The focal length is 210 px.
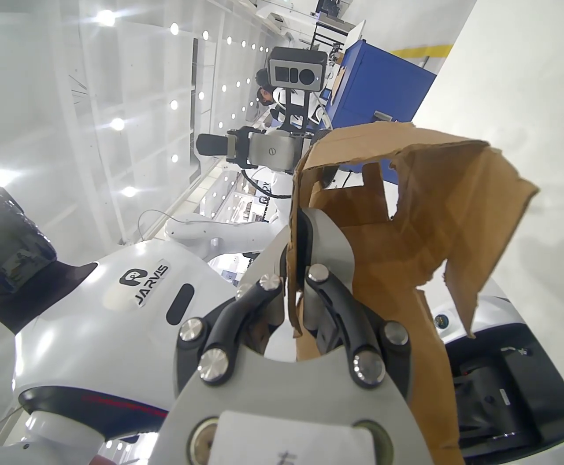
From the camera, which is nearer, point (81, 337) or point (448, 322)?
point (81, 337)

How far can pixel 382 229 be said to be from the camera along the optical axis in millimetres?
183

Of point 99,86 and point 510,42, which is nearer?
point 510,42

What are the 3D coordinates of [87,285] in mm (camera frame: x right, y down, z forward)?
(-295, 94, 279)

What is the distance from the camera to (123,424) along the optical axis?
0.22 metres

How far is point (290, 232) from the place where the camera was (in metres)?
0.11

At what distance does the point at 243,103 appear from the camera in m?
6.29

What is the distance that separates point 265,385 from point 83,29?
435.5 centimetres

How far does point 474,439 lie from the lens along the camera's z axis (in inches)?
20.91

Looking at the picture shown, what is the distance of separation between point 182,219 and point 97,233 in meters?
4.02

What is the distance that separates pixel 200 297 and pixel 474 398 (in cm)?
82.5

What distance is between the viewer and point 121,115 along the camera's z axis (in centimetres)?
325.5

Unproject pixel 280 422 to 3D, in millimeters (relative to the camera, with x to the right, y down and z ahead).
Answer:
(-3, 47, 47)

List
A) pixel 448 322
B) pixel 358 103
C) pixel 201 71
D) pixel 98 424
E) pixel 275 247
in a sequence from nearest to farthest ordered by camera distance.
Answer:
pixel 275 247
pixel 98 424
pixel 448 322
pixel 358 103
pixel 201 71

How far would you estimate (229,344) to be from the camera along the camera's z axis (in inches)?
2.49

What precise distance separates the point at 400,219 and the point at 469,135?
391mm

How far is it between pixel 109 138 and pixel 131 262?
414.7 centimetres

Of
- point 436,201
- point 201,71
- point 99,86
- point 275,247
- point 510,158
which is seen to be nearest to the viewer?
point 275,247

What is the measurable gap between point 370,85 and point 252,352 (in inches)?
52.48

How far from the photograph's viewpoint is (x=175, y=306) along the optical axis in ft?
1.00

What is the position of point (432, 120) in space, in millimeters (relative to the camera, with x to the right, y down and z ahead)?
(359, -253, 534)

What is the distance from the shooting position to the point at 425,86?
1068 mm

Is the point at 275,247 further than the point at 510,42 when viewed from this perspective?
No
